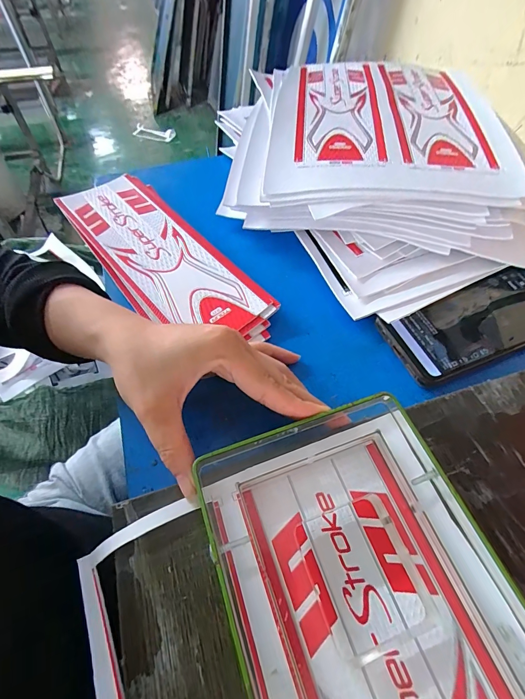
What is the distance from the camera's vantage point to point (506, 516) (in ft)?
0.680

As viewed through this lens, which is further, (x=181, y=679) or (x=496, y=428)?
(x=496, y=428)

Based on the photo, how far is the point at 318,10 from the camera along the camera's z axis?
48.89 inches

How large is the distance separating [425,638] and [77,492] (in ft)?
1.474

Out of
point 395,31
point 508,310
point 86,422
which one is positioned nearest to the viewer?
point 508,310

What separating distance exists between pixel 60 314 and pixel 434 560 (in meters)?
0.285

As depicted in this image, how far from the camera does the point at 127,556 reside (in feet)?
0.635

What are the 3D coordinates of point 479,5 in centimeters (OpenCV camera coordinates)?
(57.0, -90.5, 90.2)

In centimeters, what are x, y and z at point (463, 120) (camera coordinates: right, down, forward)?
(22.7, -26.0, 38.9)

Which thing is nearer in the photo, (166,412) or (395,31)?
(166,412)

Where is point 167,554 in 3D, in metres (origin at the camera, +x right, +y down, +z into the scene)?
(-0.054, 0.116, 0.195)

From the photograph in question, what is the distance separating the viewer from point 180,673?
0.168 metres

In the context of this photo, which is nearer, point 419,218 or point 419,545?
point 419,545

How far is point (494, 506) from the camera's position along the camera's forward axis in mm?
210

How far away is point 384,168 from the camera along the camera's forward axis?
33.2 centimetres

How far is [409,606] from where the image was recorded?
0.180 meters

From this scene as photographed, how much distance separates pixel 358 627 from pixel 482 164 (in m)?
0.395

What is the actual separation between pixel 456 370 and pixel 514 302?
106 mm

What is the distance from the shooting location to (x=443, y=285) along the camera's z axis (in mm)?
313

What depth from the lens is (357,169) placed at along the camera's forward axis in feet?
1.090

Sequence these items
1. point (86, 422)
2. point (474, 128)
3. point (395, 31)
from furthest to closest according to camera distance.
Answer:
point (395, 31) > point (86, 422) > point (474, 128)

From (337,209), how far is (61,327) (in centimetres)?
25.2

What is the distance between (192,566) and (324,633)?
7.6 cm
